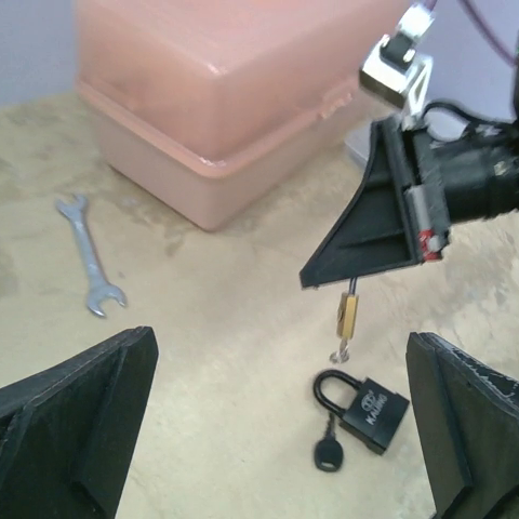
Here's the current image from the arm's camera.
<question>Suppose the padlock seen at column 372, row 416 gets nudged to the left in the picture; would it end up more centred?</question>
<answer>yes</answer>
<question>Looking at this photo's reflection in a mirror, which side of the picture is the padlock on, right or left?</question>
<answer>left</answer>
